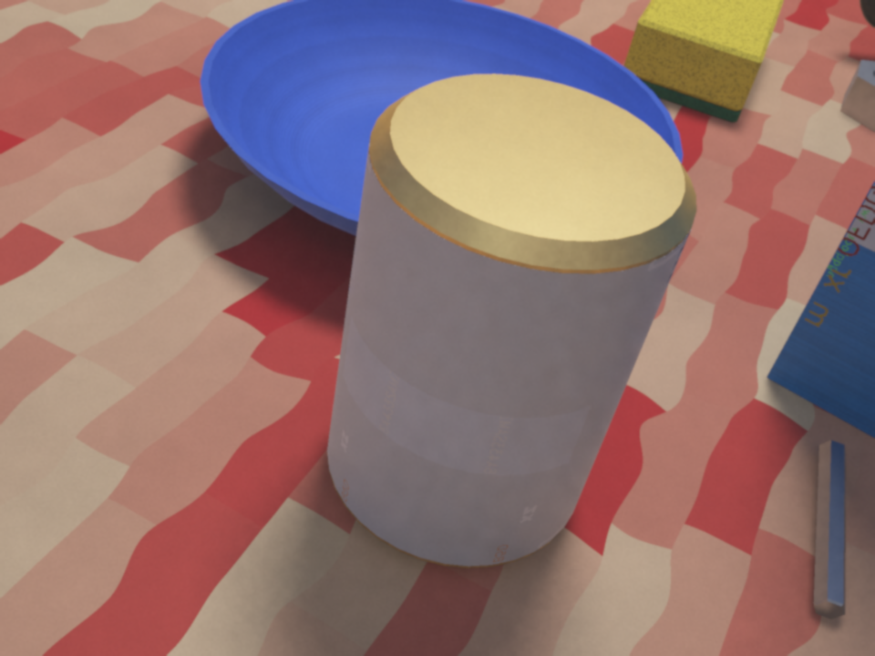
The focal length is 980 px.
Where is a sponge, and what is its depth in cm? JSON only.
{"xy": [703, 51], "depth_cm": 46.4}
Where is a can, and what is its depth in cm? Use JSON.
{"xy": [496, 310], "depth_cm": 19.9}
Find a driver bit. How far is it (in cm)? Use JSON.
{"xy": [830, 532], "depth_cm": 28.4}
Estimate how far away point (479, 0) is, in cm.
53.9
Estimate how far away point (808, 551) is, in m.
0.287
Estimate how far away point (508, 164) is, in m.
0.209
